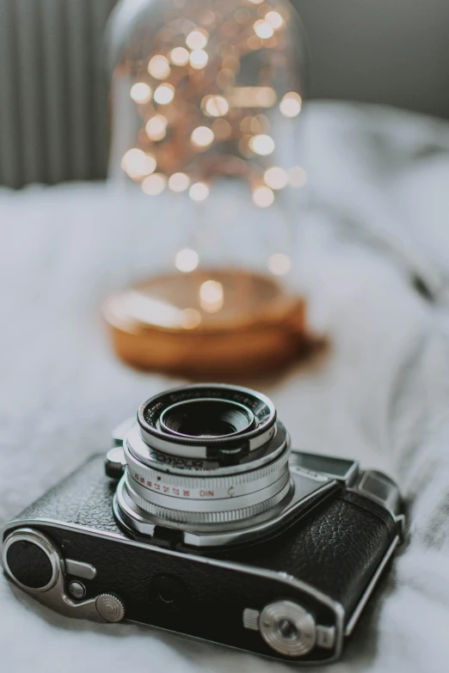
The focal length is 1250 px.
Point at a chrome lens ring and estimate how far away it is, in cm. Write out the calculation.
Pixel: (202, 514)
Opposite edges: (128, 505), (288, 500)
Size in the image = √((288 - 128)² + (505 - 500)²) = 160 px
Real size ≈ 5.0 cm
Depth = focal length · real size / size in the image = 1250 · 5.0 / 160 = 39.1 cm
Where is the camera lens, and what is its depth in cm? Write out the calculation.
Pixel: (205, 458)
Opposite edges: (124, 477), (287, 441)
Size in the image = √((287 - 124)² + (477 - 441)²) = 167 px
Real size ≈ 5.2 cm
Depth = focal length · real size / size in the image = 1250 · 5.2 / 167 = 38.9 cm
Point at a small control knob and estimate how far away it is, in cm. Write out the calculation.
Pixel: (287, 628)
Opposite edges: (264, 608), (310, 649)
Size in the image = √((310 - 264)² + (649 - 608)²) = 62 px
Real size ≈ 1.8 cm
Depth = focal length · real size / size in the image = 1250 · 1.8 / 62 = 36.3 cm
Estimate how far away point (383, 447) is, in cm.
53.4
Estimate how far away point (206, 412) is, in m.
0.418
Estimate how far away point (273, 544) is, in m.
0.384
